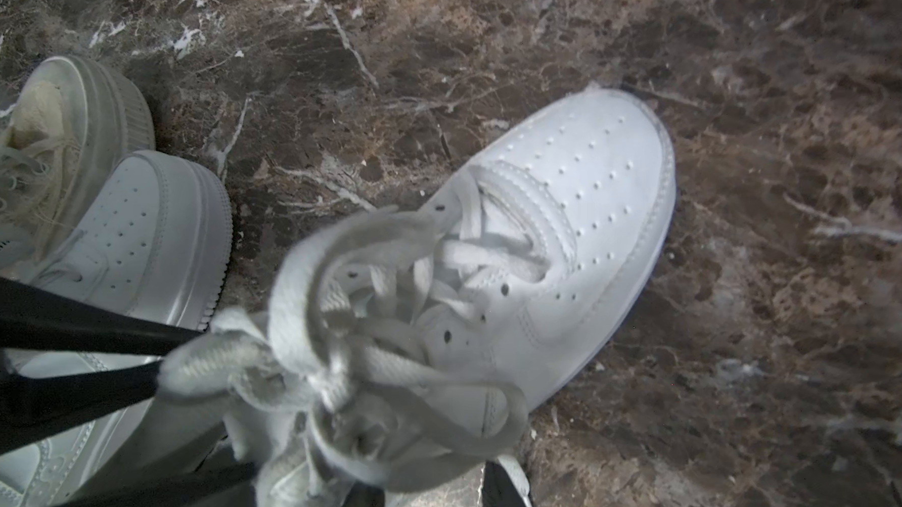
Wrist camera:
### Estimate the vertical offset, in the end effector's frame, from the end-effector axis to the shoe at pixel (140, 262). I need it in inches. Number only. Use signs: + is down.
-0.6

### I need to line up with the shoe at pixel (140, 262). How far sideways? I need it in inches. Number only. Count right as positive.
-6.3

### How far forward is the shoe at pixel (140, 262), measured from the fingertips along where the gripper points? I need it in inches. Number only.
4.4

